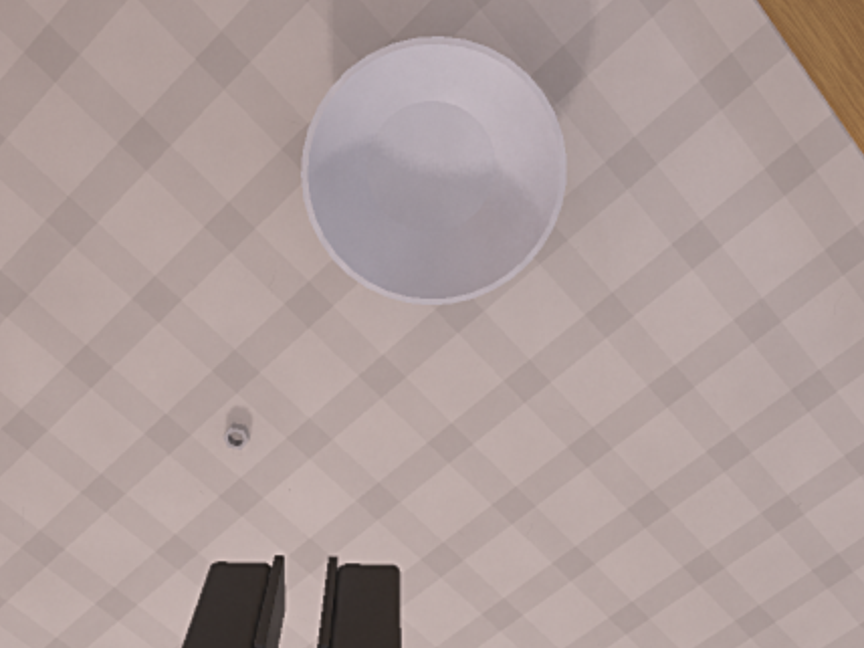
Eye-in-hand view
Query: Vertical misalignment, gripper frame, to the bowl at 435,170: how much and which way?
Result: up 1.2 cm
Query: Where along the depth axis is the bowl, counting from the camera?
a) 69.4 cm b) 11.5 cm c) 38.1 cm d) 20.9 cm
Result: c) 38.1 cm
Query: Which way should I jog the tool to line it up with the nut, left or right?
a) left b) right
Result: a) left
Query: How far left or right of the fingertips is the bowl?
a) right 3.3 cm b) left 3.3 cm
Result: a) right 3.3 cm
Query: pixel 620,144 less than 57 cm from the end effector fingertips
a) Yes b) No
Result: a) Yes
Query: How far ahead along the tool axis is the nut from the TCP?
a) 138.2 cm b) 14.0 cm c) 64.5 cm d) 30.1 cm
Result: d) 30.1 cm
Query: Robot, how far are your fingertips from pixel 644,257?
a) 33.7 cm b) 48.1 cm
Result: a) 33.7 cm
